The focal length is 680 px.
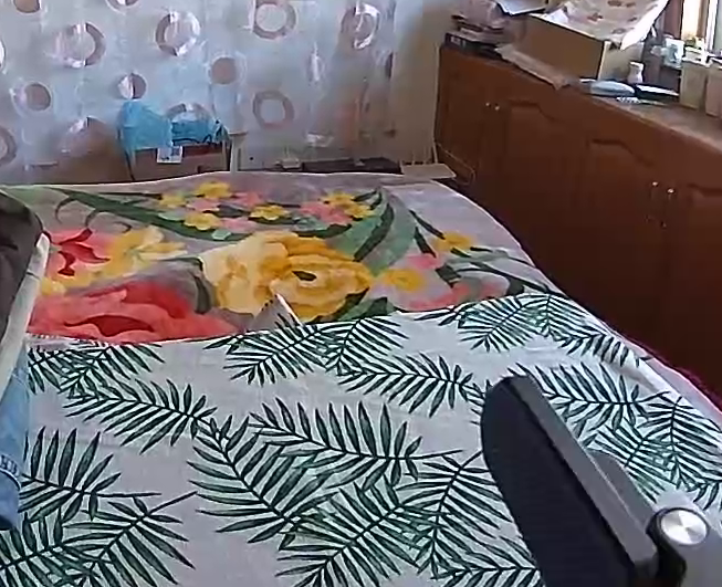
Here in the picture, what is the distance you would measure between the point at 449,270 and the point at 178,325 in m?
0.515

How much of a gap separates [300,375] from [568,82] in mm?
1570

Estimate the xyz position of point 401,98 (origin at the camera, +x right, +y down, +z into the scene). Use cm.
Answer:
(15.1, -65.8, 228.4)

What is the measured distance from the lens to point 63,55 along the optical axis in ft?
5.965

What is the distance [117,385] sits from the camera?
47.3 centimetres

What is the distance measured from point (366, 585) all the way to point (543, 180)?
68.06 inches

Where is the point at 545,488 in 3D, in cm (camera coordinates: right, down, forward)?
(2.8, 2.9, 9.8)

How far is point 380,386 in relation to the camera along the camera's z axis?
0.514 meters

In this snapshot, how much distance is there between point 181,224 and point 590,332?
91.6cm

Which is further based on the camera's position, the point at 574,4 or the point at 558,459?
the point at 574,4

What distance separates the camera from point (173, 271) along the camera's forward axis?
1143mm

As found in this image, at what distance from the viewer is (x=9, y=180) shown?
1.907 m

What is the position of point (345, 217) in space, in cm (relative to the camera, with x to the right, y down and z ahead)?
(-3.2, -15.9, 142.9)

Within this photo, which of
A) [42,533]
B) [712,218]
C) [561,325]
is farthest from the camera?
[712,218]

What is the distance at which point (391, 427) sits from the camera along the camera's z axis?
0.475 meters

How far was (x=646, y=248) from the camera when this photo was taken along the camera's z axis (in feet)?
5.344

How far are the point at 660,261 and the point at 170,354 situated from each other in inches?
55.34

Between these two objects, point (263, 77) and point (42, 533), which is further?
point (263, 77)

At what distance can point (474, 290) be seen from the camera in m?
1.207

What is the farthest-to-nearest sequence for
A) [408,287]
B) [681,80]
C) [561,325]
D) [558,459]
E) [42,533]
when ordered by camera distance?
[681,80] → [408,287] → [561,325] → [42,533] → [558,459]

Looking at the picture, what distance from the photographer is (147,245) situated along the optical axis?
47.89 inches

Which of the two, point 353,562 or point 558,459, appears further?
point 353,562

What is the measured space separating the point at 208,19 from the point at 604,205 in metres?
1.288
